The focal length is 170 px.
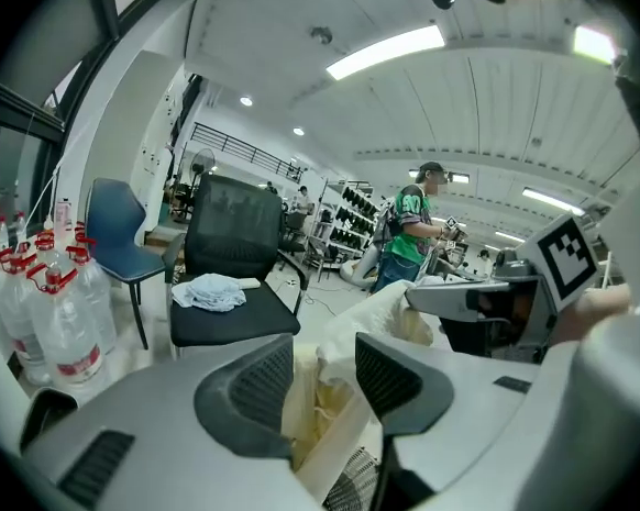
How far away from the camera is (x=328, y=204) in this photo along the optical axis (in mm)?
3477

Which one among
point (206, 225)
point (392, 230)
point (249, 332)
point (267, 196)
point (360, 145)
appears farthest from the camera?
point (360, 145)

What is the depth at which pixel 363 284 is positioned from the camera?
3.16 meters

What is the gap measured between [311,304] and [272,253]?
110.6 cm

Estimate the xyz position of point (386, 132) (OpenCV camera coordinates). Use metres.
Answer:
(1.188, -2.216, 2.451)

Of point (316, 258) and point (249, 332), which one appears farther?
point (316, 258)

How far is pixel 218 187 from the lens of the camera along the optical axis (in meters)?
0.75

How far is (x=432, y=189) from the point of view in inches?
42.43

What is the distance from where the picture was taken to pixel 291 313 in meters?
0.73

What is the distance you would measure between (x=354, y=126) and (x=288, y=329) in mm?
3430

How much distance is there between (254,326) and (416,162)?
3714 millimetres

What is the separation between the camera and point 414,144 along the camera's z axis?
2461 mm

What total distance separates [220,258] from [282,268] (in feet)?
6.53

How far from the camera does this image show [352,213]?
3.47 m

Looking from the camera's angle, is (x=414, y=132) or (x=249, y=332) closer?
(x=249, y=332)

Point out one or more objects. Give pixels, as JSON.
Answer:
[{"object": "garment", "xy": [311, 404]}]

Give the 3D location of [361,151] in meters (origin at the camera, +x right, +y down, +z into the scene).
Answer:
(0.947, -2.418, 3.398)

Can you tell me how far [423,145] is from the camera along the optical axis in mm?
2369
